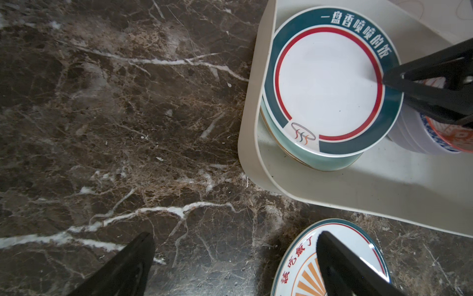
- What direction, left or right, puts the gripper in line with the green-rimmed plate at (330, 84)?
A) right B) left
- A
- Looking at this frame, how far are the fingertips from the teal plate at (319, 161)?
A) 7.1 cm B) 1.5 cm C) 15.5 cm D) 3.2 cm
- C
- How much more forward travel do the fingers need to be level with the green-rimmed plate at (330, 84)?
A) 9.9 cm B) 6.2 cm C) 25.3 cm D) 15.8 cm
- D
